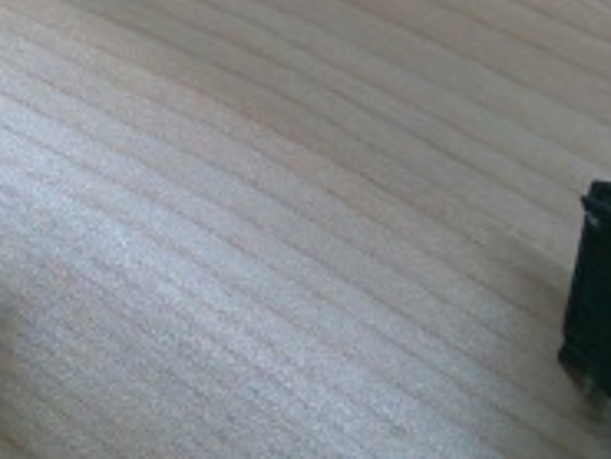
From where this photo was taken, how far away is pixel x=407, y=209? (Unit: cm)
about 11.1 centimetres
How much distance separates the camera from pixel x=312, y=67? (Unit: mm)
about 120 millimetres
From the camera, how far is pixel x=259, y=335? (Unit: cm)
about 10.1 centimetres
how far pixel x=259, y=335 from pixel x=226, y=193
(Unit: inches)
about 0.9 inches
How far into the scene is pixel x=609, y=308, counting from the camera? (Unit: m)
about 0.084 metres
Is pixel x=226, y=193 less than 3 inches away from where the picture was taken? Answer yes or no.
no
